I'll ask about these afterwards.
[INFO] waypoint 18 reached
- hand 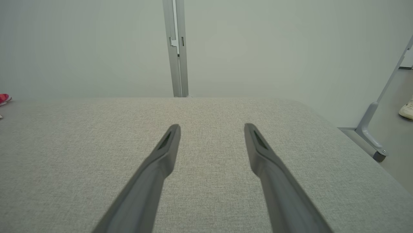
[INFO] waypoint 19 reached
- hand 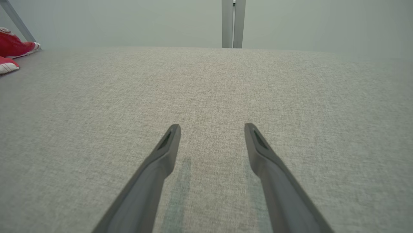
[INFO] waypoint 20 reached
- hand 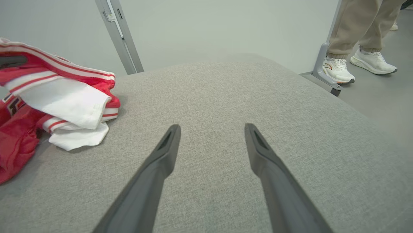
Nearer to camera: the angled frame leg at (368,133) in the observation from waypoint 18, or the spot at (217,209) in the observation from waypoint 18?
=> The spot at (217,209) in the observation from waypoint 18
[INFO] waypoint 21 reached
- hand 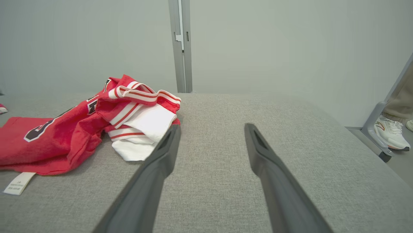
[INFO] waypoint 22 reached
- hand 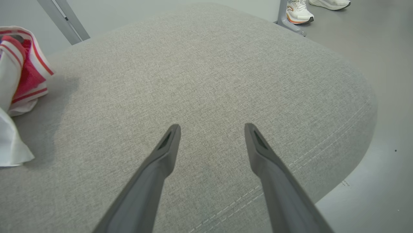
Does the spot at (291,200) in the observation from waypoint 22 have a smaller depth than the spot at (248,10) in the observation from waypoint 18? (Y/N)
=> Y
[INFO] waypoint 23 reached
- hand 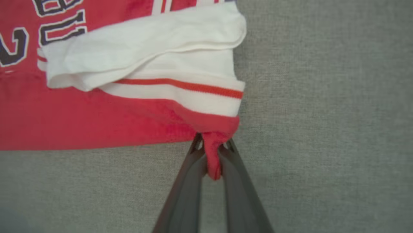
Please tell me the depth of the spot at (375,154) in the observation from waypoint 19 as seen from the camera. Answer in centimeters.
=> Approx. 12.1 cm
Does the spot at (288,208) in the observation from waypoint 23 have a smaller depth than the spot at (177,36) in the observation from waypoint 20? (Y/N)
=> Y
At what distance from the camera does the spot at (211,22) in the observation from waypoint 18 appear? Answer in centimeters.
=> Approx. 63.1 cm
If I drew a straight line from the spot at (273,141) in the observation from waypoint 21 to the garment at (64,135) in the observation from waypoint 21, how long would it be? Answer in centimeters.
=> Approx. 33.5 cm
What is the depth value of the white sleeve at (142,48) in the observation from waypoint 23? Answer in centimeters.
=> Approx. 9.8 cm
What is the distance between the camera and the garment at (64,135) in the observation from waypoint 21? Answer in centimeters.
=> Approx. 22.7 cm
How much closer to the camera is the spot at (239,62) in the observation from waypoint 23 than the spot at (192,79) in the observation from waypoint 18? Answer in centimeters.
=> 63.4 cm
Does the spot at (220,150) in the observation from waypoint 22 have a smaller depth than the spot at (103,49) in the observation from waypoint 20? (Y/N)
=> Y
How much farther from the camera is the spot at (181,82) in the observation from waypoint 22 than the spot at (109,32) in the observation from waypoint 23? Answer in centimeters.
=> 10.0 cm
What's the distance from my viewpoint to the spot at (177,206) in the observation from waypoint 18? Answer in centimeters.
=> Approx. 19.5 cm
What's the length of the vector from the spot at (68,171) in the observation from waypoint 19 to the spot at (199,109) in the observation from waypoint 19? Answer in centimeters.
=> Approx. 12.4 cm
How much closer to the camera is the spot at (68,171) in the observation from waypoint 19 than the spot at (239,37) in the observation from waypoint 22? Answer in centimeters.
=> 13.5 cm
